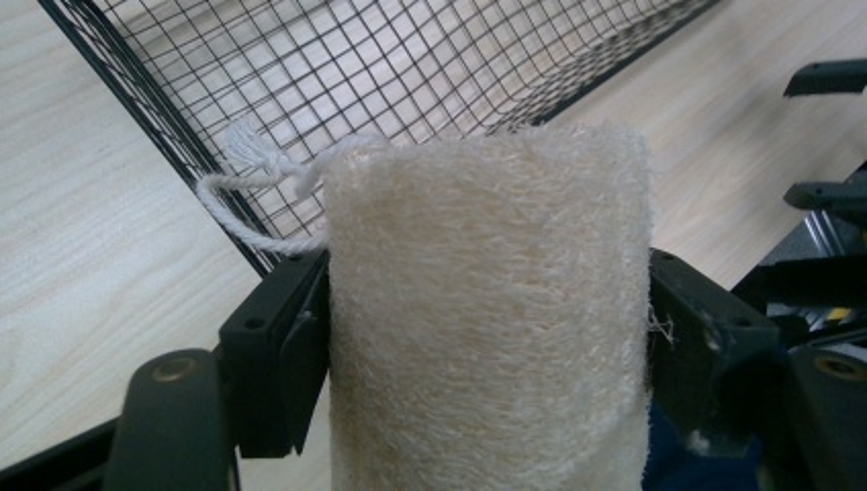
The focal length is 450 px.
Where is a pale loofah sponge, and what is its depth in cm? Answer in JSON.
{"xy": [489, 230], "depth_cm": 6.4}
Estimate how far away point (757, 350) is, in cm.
6.6
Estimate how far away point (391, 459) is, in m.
0.073
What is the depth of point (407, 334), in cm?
6.9
